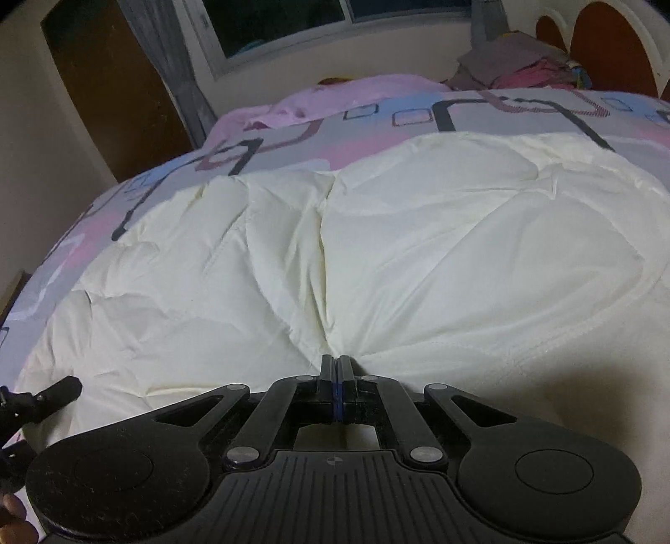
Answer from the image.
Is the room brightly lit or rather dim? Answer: Rather dim
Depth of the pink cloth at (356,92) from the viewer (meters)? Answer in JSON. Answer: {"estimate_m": 0.72}
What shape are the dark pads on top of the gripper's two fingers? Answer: They are rounded, with a circular outline on each.
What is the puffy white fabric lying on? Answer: A bed with a patterned sheet
